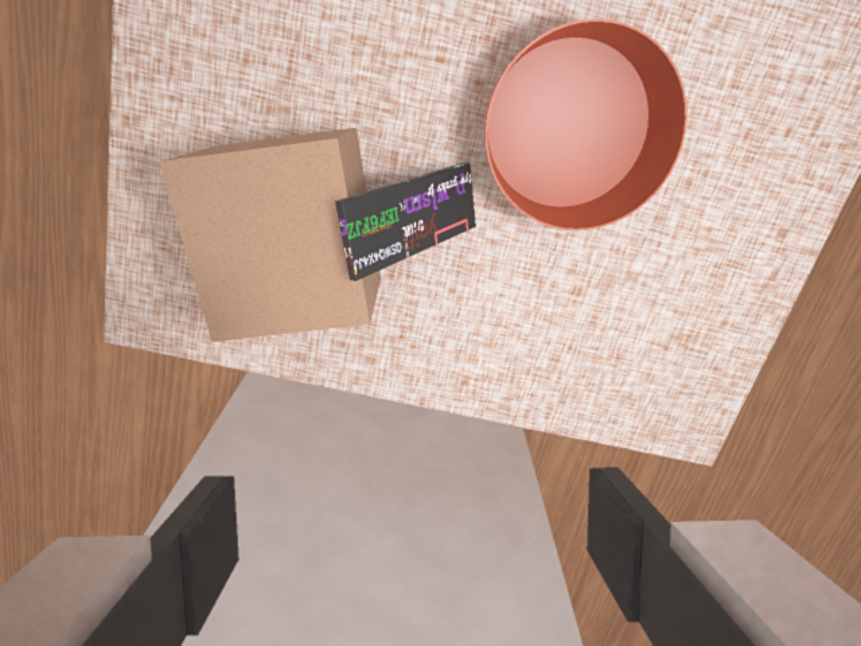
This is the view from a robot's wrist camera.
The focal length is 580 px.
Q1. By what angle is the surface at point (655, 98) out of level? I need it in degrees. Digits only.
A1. 82

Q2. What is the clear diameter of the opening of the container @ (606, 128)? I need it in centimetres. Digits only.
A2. 13

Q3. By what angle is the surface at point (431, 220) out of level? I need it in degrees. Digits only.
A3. 52

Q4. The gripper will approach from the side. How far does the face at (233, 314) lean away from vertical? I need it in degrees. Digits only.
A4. 90

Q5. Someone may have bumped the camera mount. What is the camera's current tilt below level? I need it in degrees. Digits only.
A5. 68

